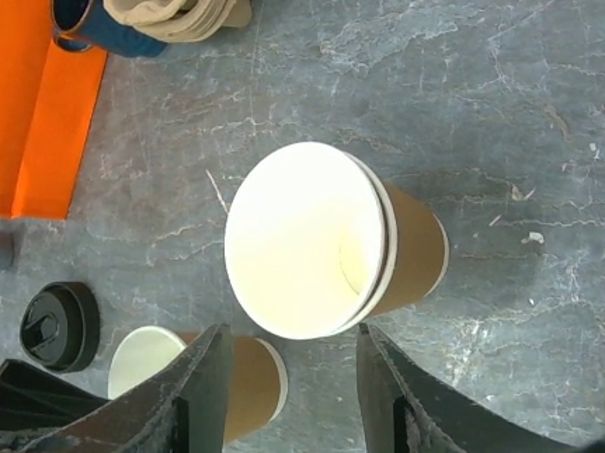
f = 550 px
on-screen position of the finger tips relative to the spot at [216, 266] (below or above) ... Below
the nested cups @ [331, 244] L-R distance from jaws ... Right by 2 centimeters
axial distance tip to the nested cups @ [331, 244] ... 14 centimeters
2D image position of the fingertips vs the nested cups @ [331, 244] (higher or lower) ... Lower
